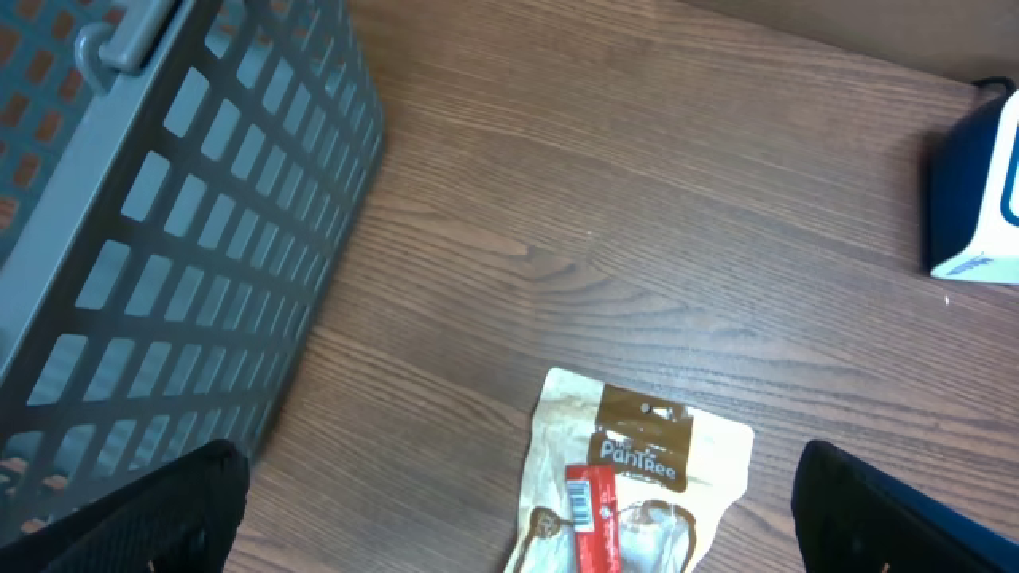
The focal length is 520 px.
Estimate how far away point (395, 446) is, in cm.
39.8
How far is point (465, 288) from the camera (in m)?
0.416
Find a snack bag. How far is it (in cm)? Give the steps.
Pixel: (639, 460)
Opposite edges: (524, 469), (727, 507)
Apparent span = √((727 − 524)² + (507 − 469)²) = 207 px
Real span ≈ 14.5 cm
Distance = focal length × real span ÷ apparent span = 520 × 14.5 ÷ 207 = 36.4 cm
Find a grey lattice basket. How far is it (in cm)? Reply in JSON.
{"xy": [171, 263], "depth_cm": 21.6}
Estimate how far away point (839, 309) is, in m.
0.392
